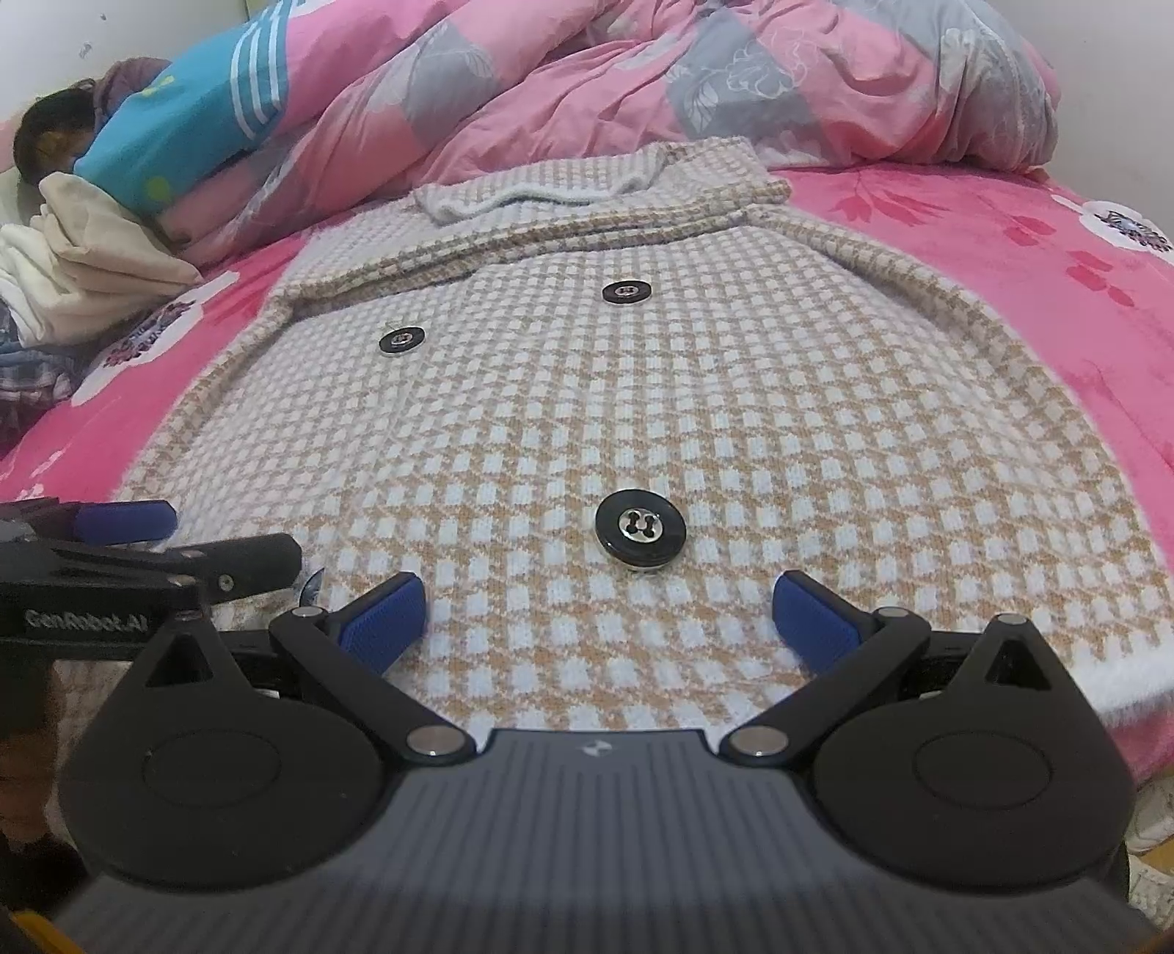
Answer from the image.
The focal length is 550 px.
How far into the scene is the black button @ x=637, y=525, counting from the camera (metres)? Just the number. 0.160
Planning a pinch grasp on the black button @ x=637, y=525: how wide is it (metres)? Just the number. 0.028
